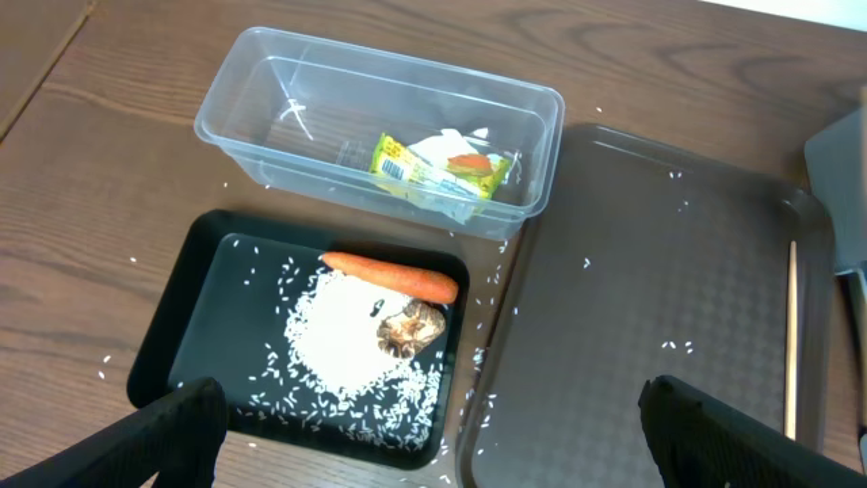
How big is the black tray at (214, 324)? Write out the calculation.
Actual span ≈ 27.6 cm
Edge pixels: (159, 302), (453, 367)
Apparent span = √((453 - 159)² + (367 - 302)²) = 301 px
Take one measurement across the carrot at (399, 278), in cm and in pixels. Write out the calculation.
Actual span ≈ 13.5 cm
Edge pixels: (323, 259), (457, 293)
Apparent span = √((457 - 323)² + (293 - 259)²) = 138 px
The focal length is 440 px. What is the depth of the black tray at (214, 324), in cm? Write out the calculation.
Distance from the camera = focal length × actual span / apparent span = 440 × 27.6 / 301 = 40.3 cm
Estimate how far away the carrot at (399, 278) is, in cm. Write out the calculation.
Distance from the camera = focal length × actual span / apparent span = 440 × 13.5 / 138 = 43.0 cm
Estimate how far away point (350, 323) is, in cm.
41.9
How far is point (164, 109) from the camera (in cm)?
50.6
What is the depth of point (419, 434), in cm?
39.1
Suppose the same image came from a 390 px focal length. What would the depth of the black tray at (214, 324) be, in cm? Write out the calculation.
Distance from the camera = focal length × actual span / apparent span = 390 × 27.6 / 301 = 35.8 cm
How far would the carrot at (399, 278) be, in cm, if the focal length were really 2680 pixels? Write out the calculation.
Distance from the camera = focal length × actual span / apparent span = 2680 × 13.5 / 138 = 262.2 cm
